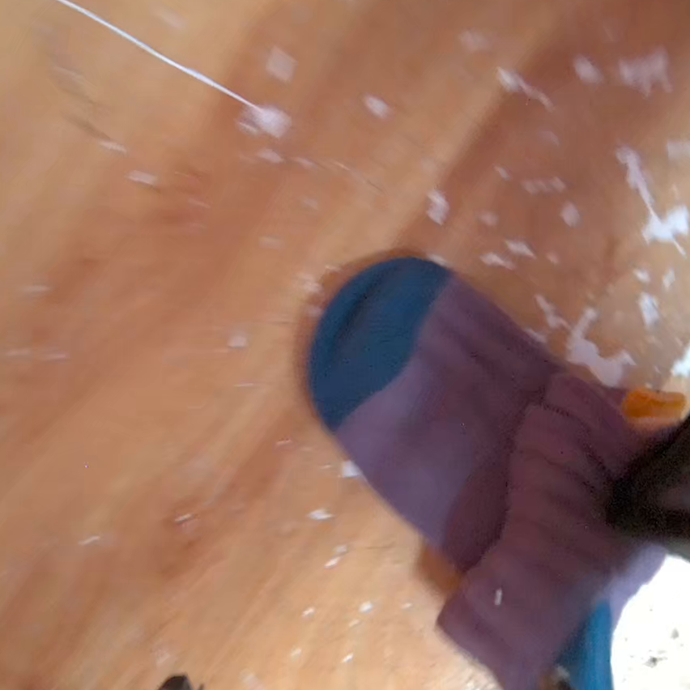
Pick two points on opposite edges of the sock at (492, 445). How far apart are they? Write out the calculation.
True span ≈ 14.3 cm
Edge pixels: (387, 261), (607, 644)
Span in the image = √((607 - 387)² + (644 - 261)²) = 442 px
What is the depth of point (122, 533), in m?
0.226
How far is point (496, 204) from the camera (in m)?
0.210
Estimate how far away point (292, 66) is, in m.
0.221
